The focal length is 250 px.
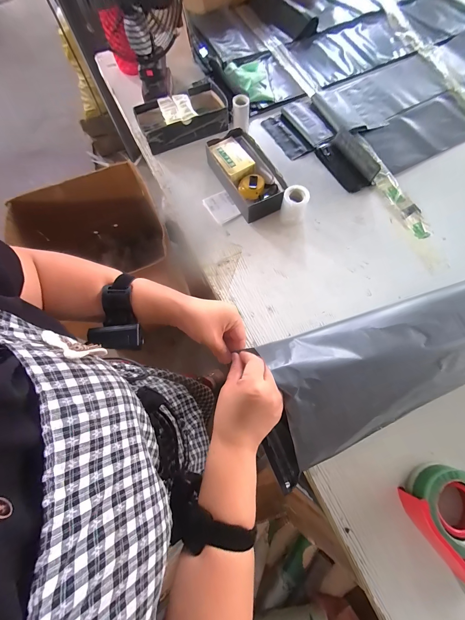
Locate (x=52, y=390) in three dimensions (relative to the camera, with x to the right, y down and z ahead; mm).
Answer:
(-133, 59, 184)

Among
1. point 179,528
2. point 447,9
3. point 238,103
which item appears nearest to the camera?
point 179,528

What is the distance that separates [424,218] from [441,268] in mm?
125

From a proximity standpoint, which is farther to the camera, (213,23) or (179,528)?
(213,23)

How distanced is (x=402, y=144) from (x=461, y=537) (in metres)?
0.81

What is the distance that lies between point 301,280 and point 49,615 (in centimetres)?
51.6

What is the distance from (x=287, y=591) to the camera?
31.49 inches

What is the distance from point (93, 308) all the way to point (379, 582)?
1.909ft

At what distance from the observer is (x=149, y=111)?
2.104ft

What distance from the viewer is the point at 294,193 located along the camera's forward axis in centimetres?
52.0

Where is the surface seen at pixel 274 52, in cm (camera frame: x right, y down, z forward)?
(12.3, -76.1, 73.8)

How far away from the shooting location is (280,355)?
342 millimetres

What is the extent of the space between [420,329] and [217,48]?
95.3 centimetres

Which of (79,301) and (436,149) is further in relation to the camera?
(436,149)

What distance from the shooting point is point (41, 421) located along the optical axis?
6.62 inches

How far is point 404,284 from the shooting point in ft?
1.70

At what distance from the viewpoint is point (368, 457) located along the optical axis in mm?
413

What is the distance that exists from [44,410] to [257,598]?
1096 millimetres

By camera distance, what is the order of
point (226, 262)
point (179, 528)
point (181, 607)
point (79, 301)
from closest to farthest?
point (181, 607) < point (179, 528) < point (79, 301) < point (226, 262)

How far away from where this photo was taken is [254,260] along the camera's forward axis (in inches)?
21.42

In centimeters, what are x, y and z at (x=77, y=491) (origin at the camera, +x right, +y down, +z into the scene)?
(-10.7, 12.5, 17.2)

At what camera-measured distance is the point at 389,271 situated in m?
0.53

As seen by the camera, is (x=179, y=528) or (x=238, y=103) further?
(x=238, y=103)
